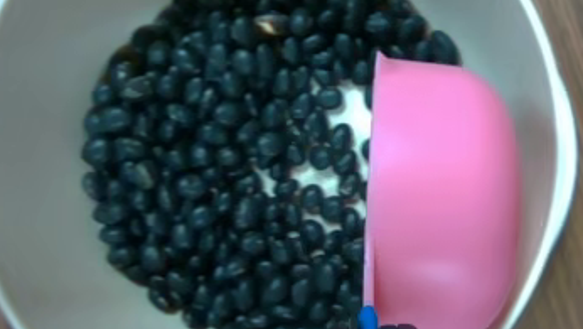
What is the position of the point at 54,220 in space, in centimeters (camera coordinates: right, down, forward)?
(-7.6, 1.8, 19.3)

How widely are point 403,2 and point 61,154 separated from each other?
0.13m

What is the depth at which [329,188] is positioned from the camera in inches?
8.94

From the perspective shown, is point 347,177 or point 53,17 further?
point 347,177

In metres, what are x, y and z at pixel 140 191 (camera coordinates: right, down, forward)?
(-0.055, 0.010, 0.217)

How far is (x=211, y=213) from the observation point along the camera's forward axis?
21.2 centimetres

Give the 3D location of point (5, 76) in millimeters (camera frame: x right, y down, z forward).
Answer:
(-84, -26, 177)

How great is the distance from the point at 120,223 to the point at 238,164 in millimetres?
49

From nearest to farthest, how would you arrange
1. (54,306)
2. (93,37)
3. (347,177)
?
(54,306) → (93,37) → (347,177)

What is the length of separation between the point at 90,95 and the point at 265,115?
6.4cm

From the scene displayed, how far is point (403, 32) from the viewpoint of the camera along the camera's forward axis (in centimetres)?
20.3

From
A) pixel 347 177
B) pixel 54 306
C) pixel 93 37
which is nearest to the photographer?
pixel 54 306

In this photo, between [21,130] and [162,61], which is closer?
[21,130]

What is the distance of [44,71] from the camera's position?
18.7 cm

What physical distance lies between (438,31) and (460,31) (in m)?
0.01

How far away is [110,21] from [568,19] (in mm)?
184

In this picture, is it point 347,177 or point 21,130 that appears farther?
point 347,177

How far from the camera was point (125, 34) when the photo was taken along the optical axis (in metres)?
0.21

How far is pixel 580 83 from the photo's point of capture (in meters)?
0.22

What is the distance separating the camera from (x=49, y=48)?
0.19m

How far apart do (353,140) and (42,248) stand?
0.11 metres

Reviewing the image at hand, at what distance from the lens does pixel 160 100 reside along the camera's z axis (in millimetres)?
221

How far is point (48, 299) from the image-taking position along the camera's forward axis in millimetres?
177
